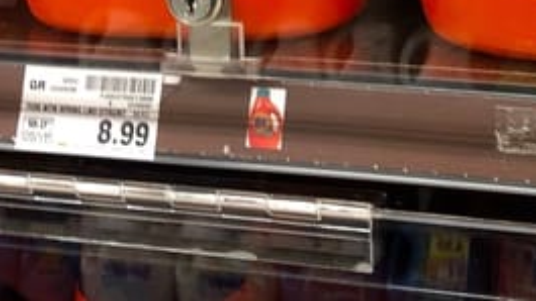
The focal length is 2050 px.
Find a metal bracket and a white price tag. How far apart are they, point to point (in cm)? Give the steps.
Metal bracket: at (19, 203), depth ≈ 84.1 cm
White price tag: at (90, 112), depth ≈ 79.0 cm
Gap in the image plane ≈ 5.1 cm
Depth gap = 84.1 - 79.0 = 5.1 cm
Straight-line distance = sqrt(gap in the image plane^2 + depth gap^2) = sqrt(5.1^2 + 5.1^2) = 7.2 cm
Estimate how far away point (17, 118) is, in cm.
79.8
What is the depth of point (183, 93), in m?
0.78
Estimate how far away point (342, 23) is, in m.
0.84
